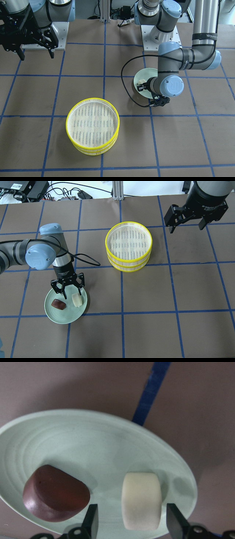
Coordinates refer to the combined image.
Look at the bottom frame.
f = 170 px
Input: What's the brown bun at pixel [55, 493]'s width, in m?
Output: 0.06m
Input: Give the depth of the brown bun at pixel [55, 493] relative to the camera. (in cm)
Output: 16cm
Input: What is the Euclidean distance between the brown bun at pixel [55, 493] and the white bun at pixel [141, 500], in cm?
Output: 8cm
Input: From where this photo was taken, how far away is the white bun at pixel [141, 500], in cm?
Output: 15cm
